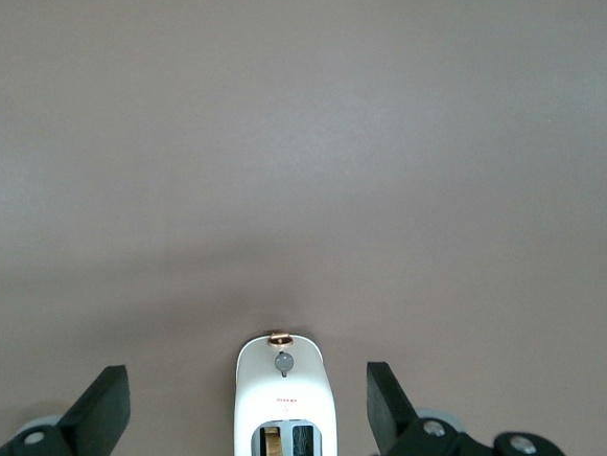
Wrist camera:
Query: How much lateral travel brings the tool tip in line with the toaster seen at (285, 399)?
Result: Right 27 mm
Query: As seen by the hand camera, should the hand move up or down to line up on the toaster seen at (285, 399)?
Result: Down
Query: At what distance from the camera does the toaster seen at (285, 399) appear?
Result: Approx. 506 mm
